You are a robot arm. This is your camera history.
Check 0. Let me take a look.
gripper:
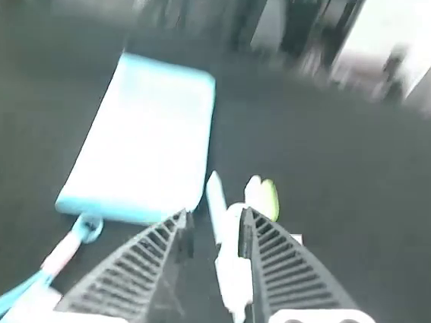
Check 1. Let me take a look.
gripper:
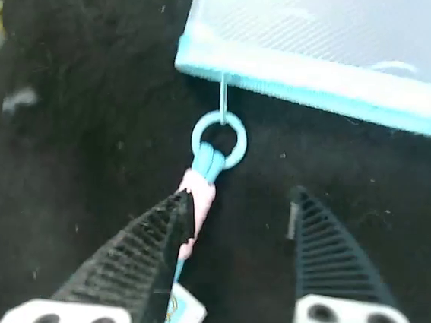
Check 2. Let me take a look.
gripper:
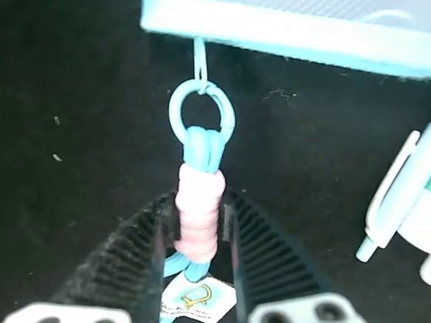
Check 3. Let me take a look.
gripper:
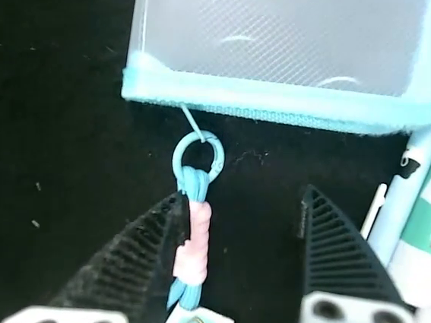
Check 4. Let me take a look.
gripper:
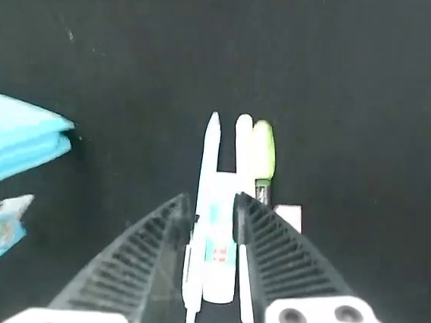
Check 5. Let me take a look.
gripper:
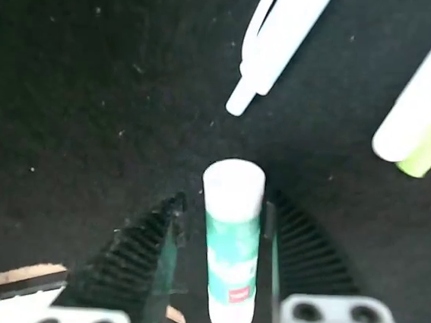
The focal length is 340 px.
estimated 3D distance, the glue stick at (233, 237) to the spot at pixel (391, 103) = 72 mm
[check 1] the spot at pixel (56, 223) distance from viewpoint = 175 mm
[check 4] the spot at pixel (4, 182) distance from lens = 254 mm
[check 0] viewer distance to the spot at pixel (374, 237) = 337 mm
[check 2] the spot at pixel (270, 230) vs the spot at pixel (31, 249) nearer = The spot at pixel (270, 230)
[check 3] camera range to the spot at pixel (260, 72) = 148 mm
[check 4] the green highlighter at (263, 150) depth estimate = 261 mm
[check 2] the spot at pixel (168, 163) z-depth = 153 mm
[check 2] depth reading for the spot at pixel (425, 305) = 172 mm
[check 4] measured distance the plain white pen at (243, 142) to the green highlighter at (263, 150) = 17 mm
